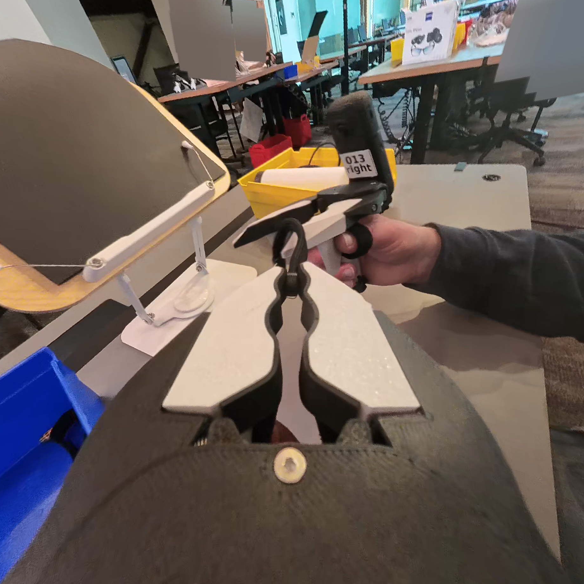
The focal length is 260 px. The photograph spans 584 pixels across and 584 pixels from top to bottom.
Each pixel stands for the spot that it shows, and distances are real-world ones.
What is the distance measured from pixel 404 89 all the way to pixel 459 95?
2.668 m

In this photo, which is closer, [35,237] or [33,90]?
[35,237]

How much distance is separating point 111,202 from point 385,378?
368 mm

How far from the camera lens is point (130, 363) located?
0.395 metres

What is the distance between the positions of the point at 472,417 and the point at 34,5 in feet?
27.084

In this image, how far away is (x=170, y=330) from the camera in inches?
16.74

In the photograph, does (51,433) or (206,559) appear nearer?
(206,559)

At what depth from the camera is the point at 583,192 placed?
160.4 centimetres

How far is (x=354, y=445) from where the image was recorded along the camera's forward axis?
0.173 ft

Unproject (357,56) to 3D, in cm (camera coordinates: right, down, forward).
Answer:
(119.3, -428.5, 458.2)

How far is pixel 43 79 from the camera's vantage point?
13.22 inches

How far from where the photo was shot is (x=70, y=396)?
0.249m

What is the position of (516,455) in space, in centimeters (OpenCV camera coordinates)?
(20.5, 14.9, 23.5)

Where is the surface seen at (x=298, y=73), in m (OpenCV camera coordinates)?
(0.087, -2.643, 3.047)

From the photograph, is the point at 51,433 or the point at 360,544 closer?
the point at 360,544

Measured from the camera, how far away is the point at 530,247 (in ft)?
0.894

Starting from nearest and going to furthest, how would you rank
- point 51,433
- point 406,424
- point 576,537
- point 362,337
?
point 406,424 → point 362,337 → point 576,537 → point 51,433

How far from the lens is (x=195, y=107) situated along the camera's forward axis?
7.196 feet

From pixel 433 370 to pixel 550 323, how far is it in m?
0.323

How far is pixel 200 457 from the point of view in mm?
51

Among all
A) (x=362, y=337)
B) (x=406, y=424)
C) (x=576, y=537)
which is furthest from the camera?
(x=576, y=537)

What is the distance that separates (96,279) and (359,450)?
325mm
